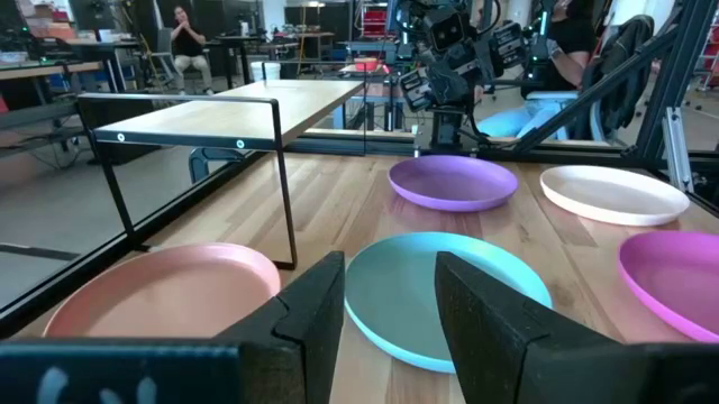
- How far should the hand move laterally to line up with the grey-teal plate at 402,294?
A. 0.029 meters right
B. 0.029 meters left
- A.
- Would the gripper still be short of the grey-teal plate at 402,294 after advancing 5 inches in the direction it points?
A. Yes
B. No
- A.
